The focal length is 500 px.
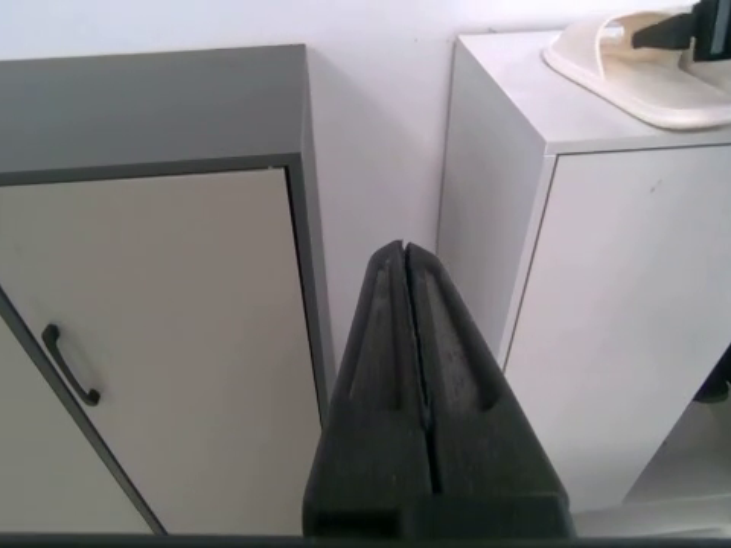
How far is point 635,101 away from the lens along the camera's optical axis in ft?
1.070

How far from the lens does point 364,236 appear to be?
1.982ft

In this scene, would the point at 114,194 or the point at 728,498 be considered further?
the point at 728,498

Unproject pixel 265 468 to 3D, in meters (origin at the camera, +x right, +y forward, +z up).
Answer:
(-0.102, 0.501, -0.198)

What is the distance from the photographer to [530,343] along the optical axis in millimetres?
417

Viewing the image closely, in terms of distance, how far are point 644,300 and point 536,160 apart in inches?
6.56

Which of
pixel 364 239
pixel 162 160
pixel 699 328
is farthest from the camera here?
pixel 364 239

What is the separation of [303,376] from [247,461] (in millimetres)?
135

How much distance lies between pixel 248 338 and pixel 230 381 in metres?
0.051

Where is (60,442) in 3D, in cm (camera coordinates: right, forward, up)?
(-28.3, 45.2, -15.6)

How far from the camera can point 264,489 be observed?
524mm

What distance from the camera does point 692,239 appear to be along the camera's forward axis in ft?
1.196

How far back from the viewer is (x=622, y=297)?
393 mm

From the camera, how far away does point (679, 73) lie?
1.169 feet

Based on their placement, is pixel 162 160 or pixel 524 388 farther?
pixel 524 388

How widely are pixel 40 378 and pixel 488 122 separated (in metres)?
0.422

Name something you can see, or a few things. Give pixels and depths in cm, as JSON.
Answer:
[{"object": "cream slippers", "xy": [655, 69], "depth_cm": 36.3}]

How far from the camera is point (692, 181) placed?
33.3 cm
